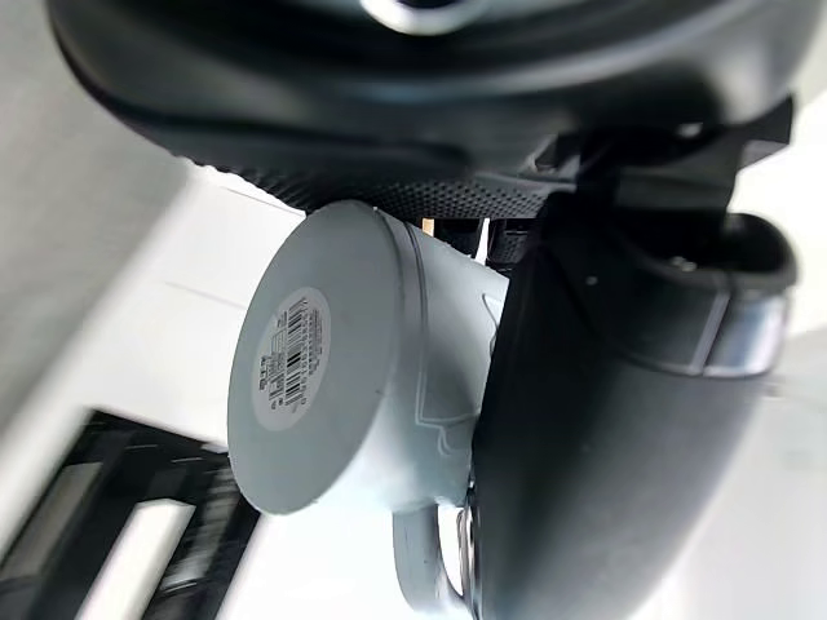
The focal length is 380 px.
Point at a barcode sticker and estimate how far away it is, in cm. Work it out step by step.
Pixel: (293, 349)
Edge pixels: (271, 429), (311, 289)
Apparent size = sqrt((311 - 271)^2 + (429 - 289)^2) = 146 px
Physical size ≈ 3.2 cm
Depth = focal length * physical size / apparent size = 380 * 3.2 / 146 = 8.3 cm
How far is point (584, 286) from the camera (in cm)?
4.8
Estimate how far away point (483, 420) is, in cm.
6.4
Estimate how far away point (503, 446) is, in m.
0.059
